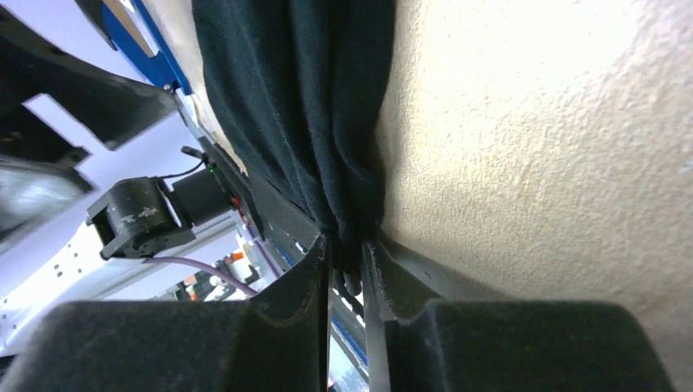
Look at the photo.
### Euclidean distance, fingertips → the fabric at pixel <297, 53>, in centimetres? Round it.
8 centimetres

